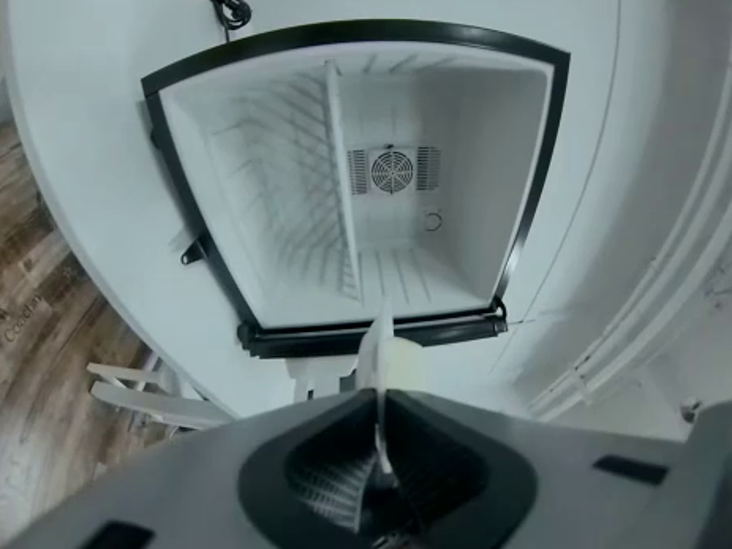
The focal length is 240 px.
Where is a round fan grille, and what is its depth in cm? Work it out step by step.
Position in the image: (392, 168)
Edge pixels: (392, 151), (392, 193)
Span in pixels = 193 - 151 = 42 px
True span ~ 8.3 cm
Distance = focal length * true span / span in pixels = 240 * 8.3 / 42 = 47.4 cm
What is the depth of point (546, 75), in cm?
18.6
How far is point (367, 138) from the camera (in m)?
0.405
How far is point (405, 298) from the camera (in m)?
0.432
